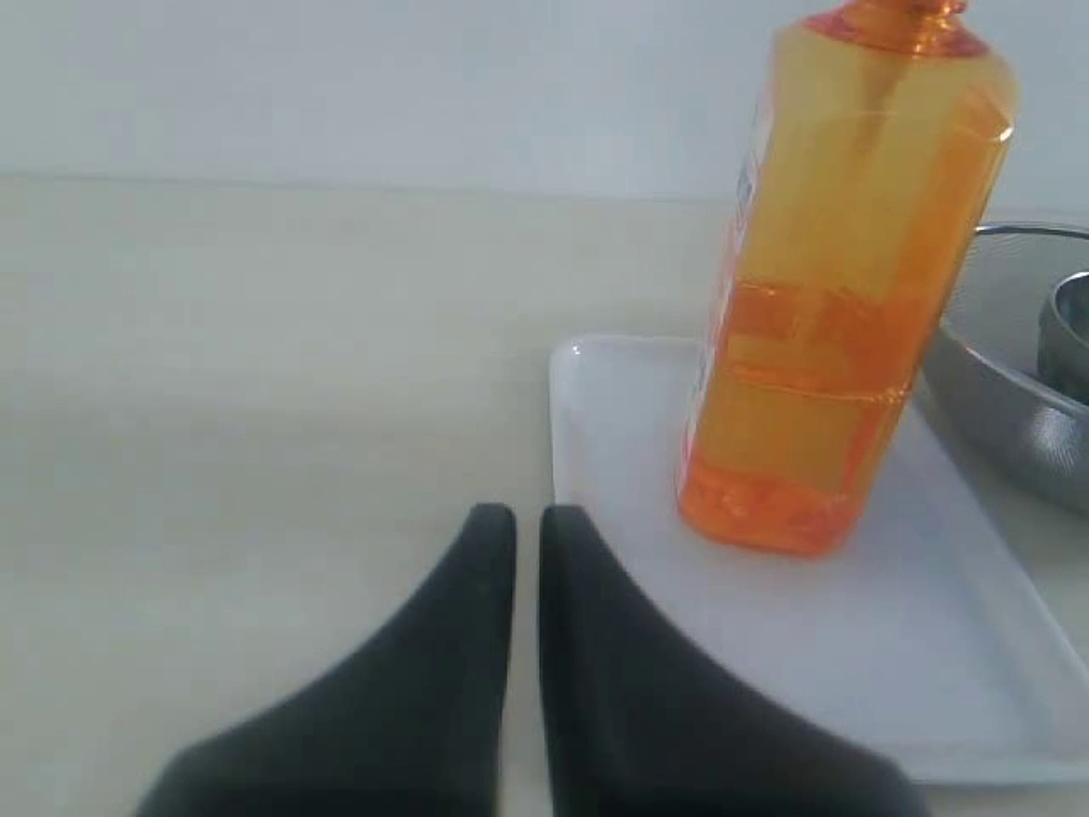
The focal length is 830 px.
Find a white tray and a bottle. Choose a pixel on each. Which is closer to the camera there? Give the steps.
White tray: at (912, 642), depth ≈ 31.5 cm
Bottle: at (887, 109), depth ≈ 24.9 cm
Comparison: 24.9 < 31.5
Closer to the camera: bottle
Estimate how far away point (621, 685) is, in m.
0.068
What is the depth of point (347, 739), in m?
0.059
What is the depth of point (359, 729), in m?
0.061
